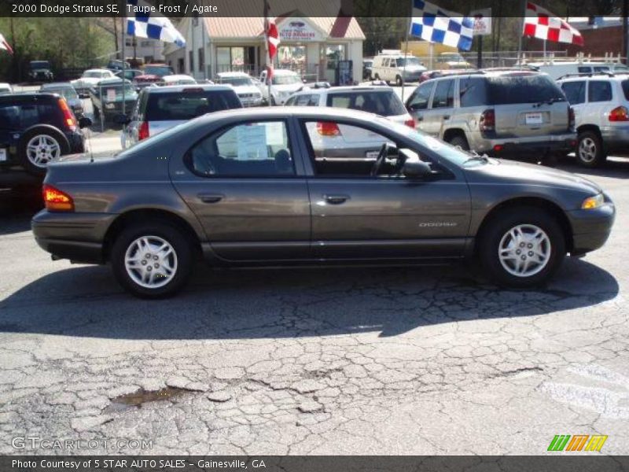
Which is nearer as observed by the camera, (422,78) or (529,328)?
(529,328)

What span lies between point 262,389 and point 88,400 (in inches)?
39.9

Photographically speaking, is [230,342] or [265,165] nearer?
[230,342]

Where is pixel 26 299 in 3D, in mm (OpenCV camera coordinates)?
(-2466, 542, 6266)

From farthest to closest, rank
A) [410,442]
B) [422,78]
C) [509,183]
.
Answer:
[422,78] → [509,183] → [410,442]

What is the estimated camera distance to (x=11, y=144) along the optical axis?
10023mm

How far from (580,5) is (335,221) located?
6204 centimetres

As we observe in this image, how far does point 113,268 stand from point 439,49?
55.2 meters

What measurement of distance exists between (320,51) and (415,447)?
45.3 m

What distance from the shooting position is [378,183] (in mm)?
6016

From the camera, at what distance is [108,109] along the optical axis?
27.8 metres

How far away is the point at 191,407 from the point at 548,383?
2116 mm

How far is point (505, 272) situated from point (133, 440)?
11.5 feet

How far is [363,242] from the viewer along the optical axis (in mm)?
6027

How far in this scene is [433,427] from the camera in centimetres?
387

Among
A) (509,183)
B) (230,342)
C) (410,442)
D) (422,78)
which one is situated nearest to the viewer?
(410,442)

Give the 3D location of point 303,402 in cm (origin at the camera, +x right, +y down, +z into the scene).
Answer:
(-6, 96, 421)

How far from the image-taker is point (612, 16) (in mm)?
59281

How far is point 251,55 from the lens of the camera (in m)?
46.3

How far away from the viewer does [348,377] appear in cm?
453

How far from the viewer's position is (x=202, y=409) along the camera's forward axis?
4.14 m

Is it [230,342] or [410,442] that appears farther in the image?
[230,342]

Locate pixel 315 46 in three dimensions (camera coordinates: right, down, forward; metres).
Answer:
(0.08, -12.05, 46.66)
